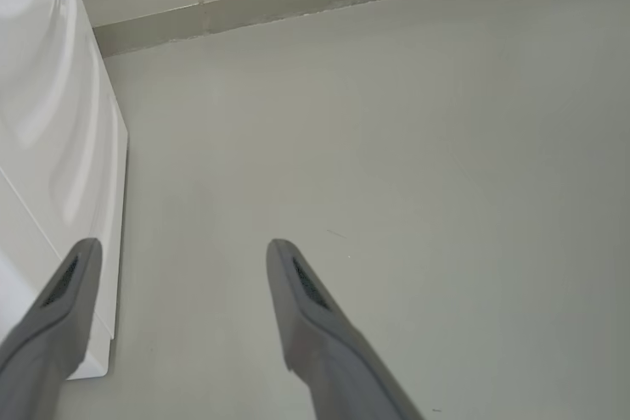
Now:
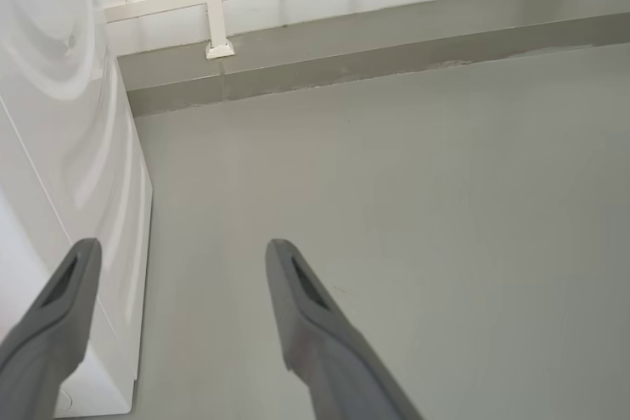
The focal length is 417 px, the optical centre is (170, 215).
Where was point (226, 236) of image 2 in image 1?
[209, 181]
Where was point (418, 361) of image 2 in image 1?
[419, 307]
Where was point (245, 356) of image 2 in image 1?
[232, 309]
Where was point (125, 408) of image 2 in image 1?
[100, 371]
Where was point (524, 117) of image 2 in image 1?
[530, 40]
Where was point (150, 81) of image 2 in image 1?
[121, 14]
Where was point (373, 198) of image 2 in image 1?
[368, 132]
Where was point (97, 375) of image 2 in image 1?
hidden
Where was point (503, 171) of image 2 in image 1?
[508, 99]
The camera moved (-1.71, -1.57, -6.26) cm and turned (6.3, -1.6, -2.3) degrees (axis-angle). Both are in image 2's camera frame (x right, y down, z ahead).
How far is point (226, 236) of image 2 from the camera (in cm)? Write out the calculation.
Match in image 1: (209, 181)
Lens distortion: small
With the camera's turn undone = (209, 181) rotated by (-6.3, 1.6, 2.3) degrees = (221, 229)
Parallax in y = 229 − 236 = -7 px, too small to triangulate
Depth by eye ≈ 72.6 cm
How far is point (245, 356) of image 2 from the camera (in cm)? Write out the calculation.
Match in image 1: (232, 309)
Lens distortion: small
With the camera's turn undone = (232, 309) rotated by (-6.3, 1.6, 2.3) degrees = (241, 362)
Parallax in y = 362 − 356 = 6 px, too small to triangulate
Depth by eye ≈ 54.5 cm
